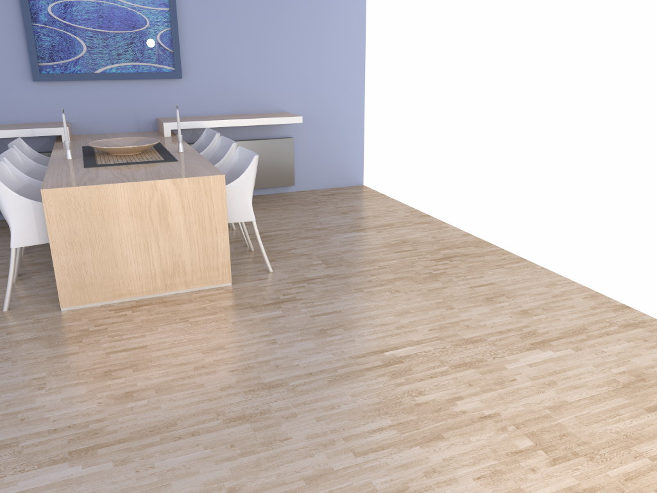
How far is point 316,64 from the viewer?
5.83 metres

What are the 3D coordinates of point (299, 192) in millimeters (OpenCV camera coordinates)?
(-312, -573, 6086)

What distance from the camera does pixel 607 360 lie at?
274 cm

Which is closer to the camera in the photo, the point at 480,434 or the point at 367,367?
the point at 480,434

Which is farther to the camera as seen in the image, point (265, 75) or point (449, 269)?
point (265, 75)

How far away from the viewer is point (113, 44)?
501 cm

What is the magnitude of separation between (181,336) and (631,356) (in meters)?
2.26

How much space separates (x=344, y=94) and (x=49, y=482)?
487 centimetres

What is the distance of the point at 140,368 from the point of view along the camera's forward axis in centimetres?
269

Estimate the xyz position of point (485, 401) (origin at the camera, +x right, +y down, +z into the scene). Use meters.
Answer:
(0.67, 0.66, 2.42)

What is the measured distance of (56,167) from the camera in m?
3.65

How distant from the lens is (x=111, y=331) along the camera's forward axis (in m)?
3.05

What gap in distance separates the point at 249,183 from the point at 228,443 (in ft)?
6.24

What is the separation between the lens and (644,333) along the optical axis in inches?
118

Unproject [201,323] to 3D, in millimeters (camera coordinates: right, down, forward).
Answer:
(-700, 425, 3127)

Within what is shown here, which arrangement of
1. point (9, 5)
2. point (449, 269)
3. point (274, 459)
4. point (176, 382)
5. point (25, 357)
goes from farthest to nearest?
point (9, 5)
point (449, 269)
point (25, 357)
point (176, 382)
point (274, 459)

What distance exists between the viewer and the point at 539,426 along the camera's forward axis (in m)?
2.25

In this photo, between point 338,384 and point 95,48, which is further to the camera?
point 95,48

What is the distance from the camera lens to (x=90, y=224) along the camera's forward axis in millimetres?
3210

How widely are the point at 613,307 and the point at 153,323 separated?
2.62m

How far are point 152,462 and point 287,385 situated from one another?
0.68 meters

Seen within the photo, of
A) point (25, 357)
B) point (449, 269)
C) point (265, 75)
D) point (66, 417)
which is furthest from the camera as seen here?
point (265, 75)

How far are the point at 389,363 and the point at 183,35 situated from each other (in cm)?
393
